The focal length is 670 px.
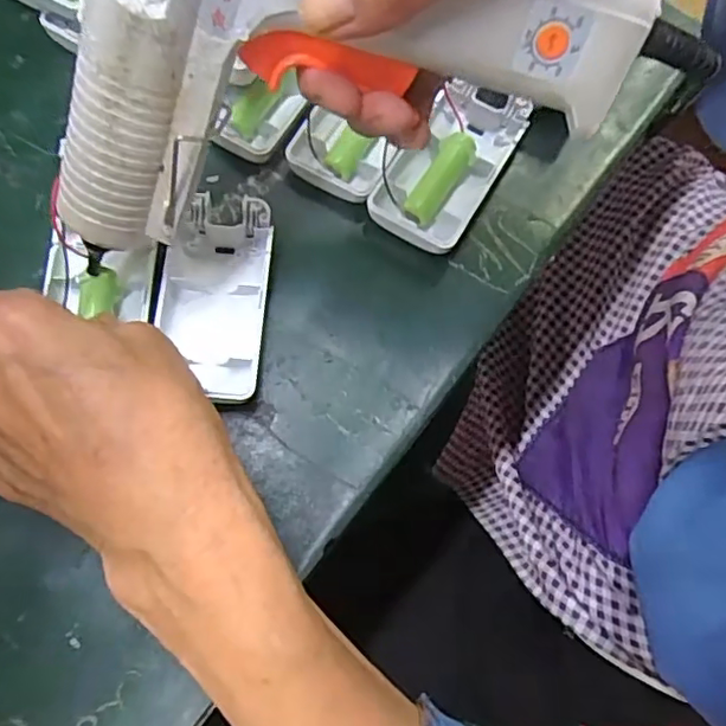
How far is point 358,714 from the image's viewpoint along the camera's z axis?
19.3cm

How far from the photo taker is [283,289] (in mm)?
308

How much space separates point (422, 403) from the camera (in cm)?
29.4

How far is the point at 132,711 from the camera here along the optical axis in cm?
24.7

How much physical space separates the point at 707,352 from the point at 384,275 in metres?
0.165

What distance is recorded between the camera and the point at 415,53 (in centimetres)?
21.3

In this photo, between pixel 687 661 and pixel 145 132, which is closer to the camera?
pixel 145 132

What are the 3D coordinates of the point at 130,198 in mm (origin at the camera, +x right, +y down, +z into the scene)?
(-84, -59, 242)

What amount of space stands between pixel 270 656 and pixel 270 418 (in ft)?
0.382

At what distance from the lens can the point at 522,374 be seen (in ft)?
1.819

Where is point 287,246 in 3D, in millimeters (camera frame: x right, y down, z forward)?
(-36, -54, 315)

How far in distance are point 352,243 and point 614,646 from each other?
10.76 inches

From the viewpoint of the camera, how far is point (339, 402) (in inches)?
11.52

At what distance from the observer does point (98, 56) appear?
8.32 inches

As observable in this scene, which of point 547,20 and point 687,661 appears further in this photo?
point 687,661

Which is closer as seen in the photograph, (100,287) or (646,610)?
(100,287)

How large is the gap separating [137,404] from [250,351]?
0.329 feet

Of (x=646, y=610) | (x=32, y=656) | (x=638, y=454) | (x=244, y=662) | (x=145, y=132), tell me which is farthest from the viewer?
(x=638, y=454)

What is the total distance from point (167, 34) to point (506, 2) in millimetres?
102

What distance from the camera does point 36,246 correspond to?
0.304 m

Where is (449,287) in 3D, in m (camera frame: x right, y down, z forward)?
(0.040, -0.035, 0.315)

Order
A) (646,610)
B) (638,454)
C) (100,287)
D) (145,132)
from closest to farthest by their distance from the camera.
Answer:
(145,132) < (100,287) < (646,610) < (638,454)

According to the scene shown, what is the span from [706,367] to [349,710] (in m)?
0.234
